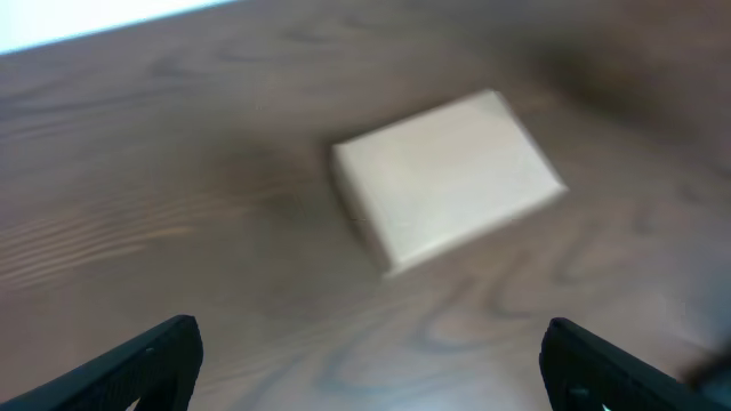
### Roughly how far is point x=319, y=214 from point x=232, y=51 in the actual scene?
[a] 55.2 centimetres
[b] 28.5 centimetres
b

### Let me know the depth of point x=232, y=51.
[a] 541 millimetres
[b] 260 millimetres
a

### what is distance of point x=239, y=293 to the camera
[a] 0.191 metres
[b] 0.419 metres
b

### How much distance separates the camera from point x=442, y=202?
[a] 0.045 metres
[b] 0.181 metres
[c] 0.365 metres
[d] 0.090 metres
c

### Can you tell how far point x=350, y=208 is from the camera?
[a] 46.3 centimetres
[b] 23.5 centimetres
a

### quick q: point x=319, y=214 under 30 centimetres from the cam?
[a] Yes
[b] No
b

